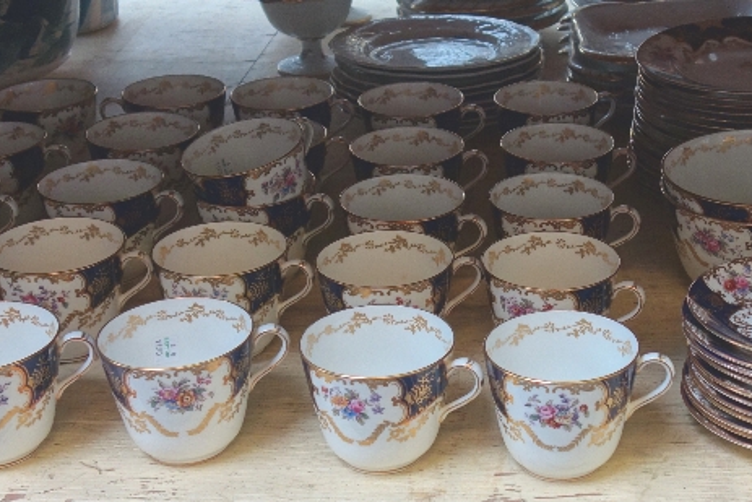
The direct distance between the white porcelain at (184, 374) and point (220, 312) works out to 9.2 cm.
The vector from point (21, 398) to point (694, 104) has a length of 47.4 cm.
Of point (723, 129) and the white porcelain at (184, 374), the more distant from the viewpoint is point (723, 129).
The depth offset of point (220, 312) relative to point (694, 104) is -18.9 cm.
